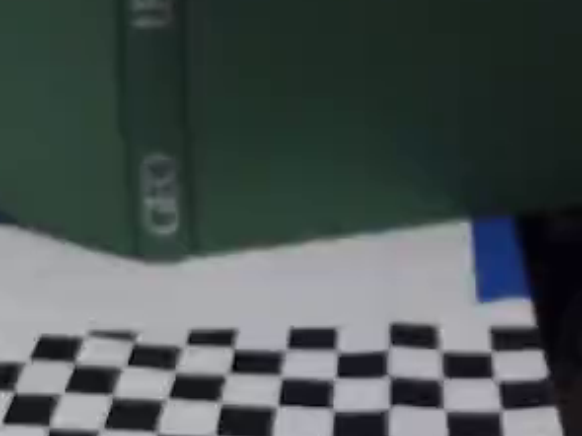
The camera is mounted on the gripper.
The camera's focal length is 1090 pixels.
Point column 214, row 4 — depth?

17.5 inches

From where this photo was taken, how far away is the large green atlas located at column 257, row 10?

17.7 inches

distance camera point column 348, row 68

18.7 inches

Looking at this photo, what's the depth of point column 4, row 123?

19.7 inches

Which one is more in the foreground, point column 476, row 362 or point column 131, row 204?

point column 476, row 362

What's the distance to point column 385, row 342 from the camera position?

16.9 inches

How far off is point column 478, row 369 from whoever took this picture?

16.1 inches

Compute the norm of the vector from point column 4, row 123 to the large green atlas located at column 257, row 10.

5.5 inches

